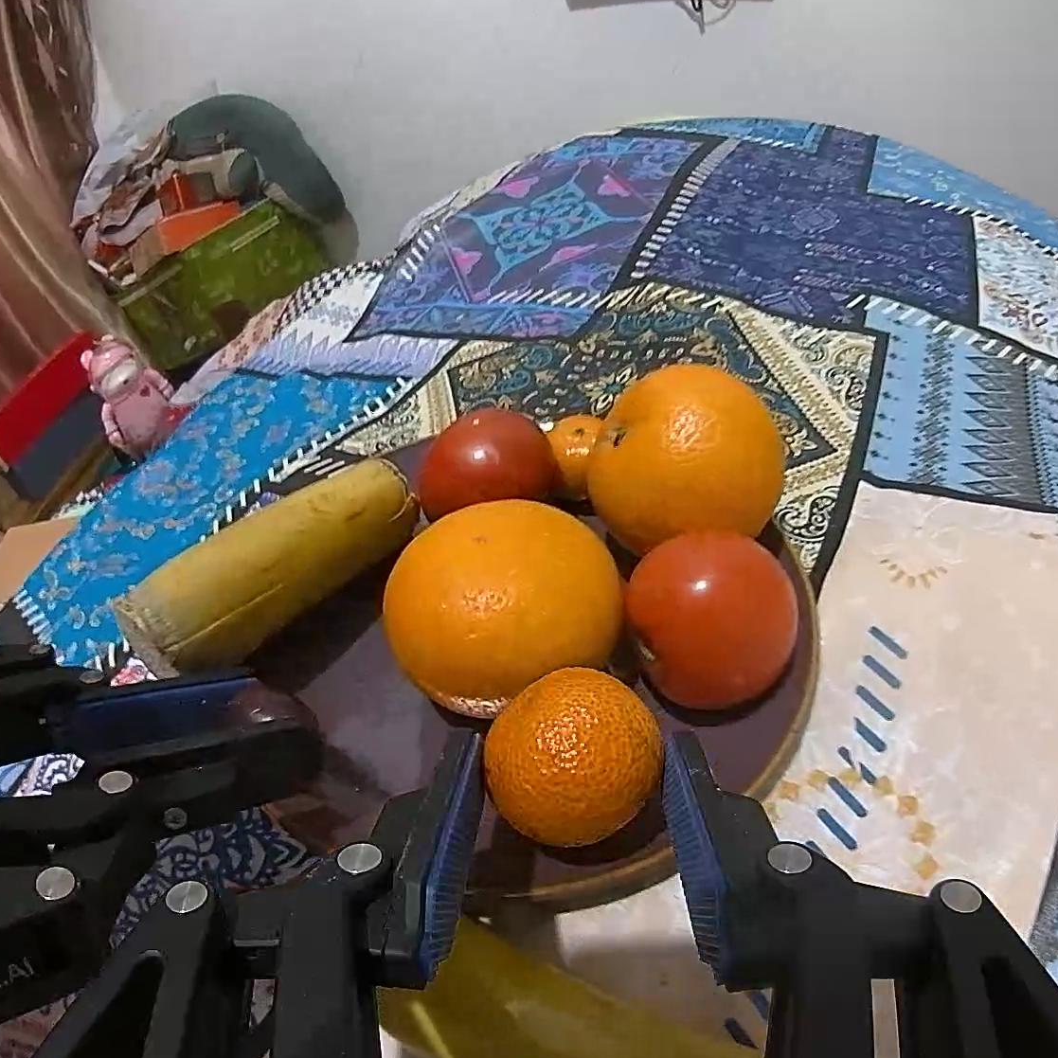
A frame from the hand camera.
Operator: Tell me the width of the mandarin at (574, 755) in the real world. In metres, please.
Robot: 0.036 metres or so.
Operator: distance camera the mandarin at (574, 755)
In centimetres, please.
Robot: Looks like 10.5 centimetres.
